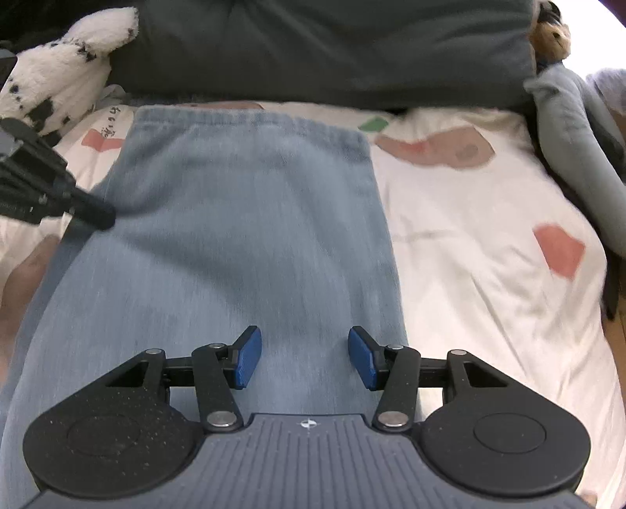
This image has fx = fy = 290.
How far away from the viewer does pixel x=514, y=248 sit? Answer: 23.3cm
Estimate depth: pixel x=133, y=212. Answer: 18.6cm
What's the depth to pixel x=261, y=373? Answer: 14.7cm
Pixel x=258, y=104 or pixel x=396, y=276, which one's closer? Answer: pixel x=396, y=276
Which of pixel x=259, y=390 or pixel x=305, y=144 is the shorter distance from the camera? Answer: pixel x=259, y=390
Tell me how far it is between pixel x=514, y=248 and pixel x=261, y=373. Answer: 25.1cm
